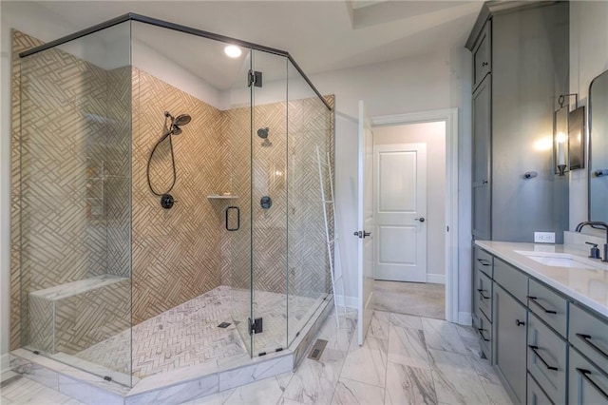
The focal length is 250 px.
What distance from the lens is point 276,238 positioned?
2.29m

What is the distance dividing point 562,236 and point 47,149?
391 centimetres

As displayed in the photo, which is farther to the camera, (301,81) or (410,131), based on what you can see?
(410,131)

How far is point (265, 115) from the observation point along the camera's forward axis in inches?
85.0

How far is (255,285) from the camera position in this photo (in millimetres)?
2010

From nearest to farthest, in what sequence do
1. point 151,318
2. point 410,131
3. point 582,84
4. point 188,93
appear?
point 582,84
point 151,318
point 188,93
point 410,131

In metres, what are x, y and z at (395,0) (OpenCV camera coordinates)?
(0.77, -1.69, 2.08)

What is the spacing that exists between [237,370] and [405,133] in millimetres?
3614

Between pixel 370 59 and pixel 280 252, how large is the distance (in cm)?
223

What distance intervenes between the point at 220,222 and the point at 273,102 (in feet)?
5.76

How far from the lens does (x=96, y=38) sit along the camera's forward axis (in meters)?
1.89

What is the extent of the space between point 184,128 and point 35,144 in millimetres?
1237

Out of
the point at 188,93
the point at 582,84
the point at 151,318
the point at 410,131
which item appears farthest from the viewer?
the point at 410,131

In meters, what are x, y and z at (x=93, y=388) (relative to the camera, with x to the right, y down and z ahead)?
(-1.25, 1.11, 1.48)

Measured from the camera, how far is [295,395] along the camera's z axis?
5.07 feet

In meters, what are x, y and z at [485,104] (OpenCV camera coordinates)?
(1.49, -0.80, 2.04)

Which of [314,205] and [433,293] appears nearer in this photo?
[314,205]

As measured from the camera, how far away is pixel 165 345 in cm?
199

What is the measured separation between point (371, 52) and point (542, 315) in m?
2.51

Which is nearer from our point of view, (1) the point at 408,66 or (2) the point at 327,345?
(2) the point at 327,345

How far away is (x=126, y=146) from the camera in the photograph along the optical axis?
6.61 ft

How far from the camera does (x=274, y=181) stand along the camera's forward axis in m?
2.24

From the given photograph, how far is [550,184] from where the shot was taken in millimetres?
1819
